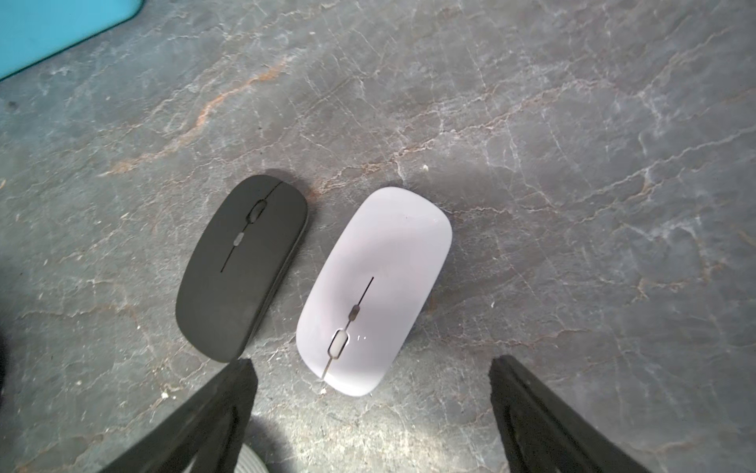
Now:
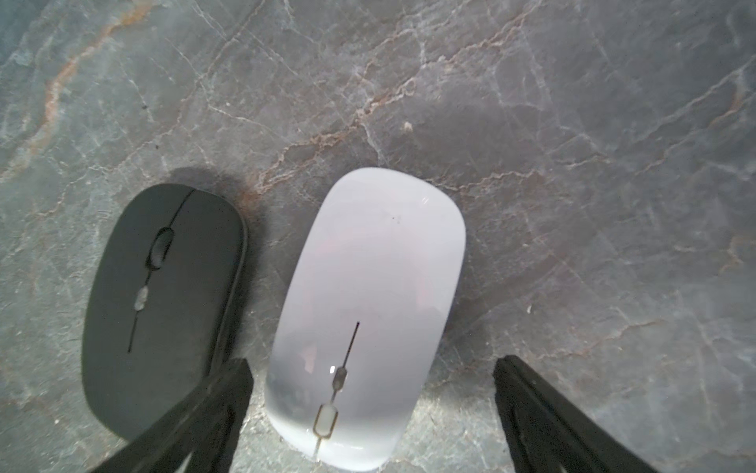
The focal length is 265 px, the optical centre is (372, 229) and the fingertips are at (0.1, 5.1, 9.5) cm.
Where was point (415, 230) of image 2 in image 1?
[418, 229]
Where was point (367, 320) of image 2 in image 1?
[379, 277]
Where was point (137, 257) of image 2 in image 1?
[240, 214]
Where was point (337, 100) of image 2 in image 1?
[382, 144]
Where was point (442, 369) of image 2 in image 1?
[424, 338]
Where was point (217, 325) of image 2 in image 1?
[279, 268]
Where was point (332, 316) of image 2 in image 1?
[356, 272]
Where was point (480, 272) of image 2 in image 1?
[460, 272]
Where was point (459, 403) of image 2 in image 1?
[433, 366]
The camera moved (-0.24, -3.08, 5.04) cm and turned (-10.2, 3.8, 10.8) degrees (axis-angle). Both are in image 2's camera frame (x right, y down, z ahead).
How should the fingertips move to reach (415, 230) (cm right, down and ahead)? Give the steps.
In image 1: (418, 229)
Lens distortion: small
With the camera's turn undone = (418, 229) rotated by (10.2, -3.8, -10.8) degrees = (396, 175)
Shift in y = 175 - 230 = -55 px
Pixels from centre = 175 - 229 = -54 px
Depth = (focal length · move down - pixels from centre · move ahead) / shift = (265 · (-3.08) - (-54) · 5.04) / (-55) = (-816.2 - (-272.16)) / (-55) = -544.04 / (-55) = 9.9 cm
Right of the camera = (x - centre x) · depth / focal length = (415 - 372) · 9.9 / 265 = 1.6 cm
Down from the camera = (y - centre y) · depth / focal length = (230 - 229) · 9.9 / 265 = 0.0 cm
From the fingertips = (right, down, depth) - fingertips = (1.6, 0.0, 9.9) - (0.1, 5.1, 9.5) = (1.5, -5.1, 0.4) cm
Between the fingers? no
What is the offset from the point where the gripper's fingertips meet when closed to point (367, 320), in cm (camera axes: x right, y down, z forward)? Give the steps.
In image 1: (379, 277)
Lens distortion: small
With the camera's turn undone = (379, 277) rotated by (10.2, -3.8, -10.8) degrees = (366, 229)
Shift in y = 229 - 320 = -91 px
Pixels from centre = 229 - 229 = 0 px
Depth = (focal length · move down - pixels from centre · move ahead) / shift = (265 · (-3.08) - 0 · 5.04) / (-91) = (-816.2 - 0) / (-91) = -816.2 / (-91) = 9.0 cm
Right of the camera ≈ -0.2 cm
Down from the camera ≈ 2.9 cm
From the fingertips = (right, down, depth) - fingertips = (-0.2, 2.9, 9.0) - (0.1, 5.1, 9.5) = (-0.3, -2.2, -0.5) cm
Between the fingers? no
